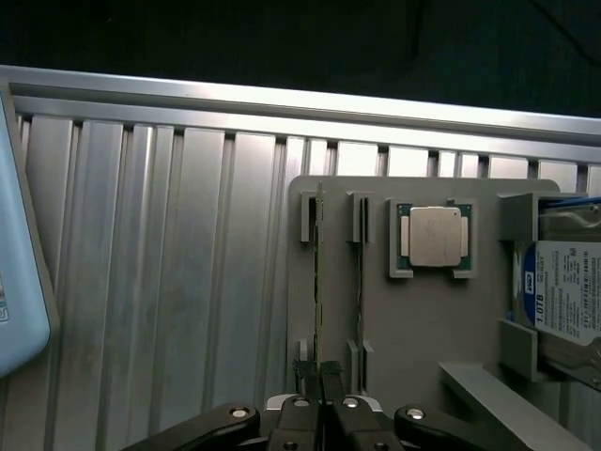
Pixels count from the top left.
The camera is 28.4 cm above the work surface.
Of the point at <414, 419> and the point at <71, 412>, the point at <71, 412> is lower.
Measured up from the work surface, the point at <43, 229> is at 0.0 cm.
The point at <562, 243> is 5.8 cm above the work surface.
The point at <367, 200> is 2.6 cm above the work surface.
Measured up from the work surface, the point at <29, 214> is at 3.1 cm.
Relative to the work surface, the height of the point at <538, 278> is 3.6 cm.
